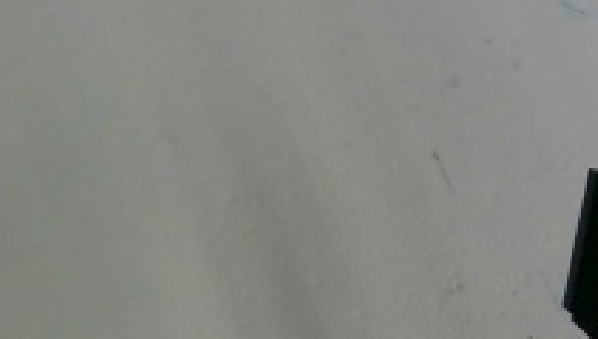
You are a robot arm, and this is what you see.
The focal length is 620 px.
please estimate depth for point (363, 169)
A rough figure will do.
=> 22cm
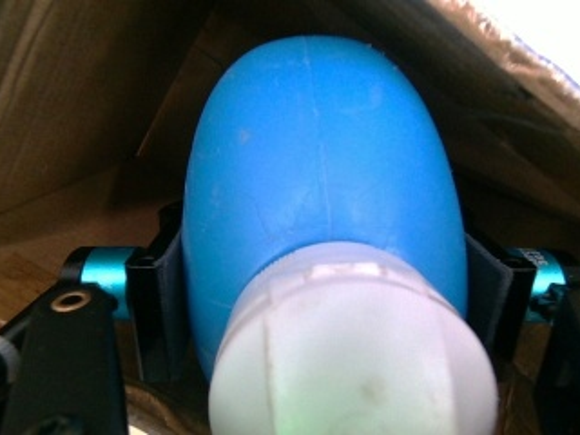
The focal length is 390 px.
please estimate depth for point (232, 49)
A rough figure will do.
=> 21cm
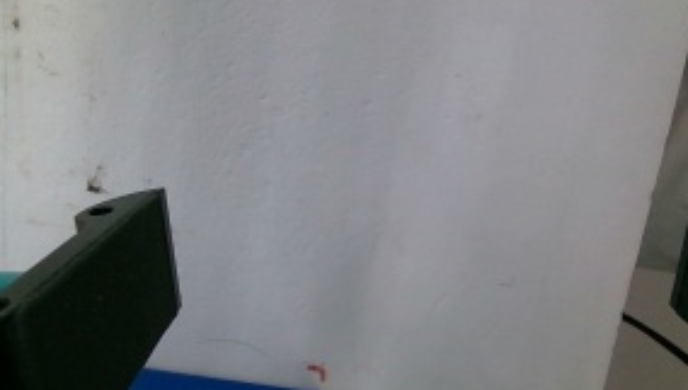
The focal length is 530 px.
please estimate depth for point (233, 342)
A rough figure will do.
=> 26cm
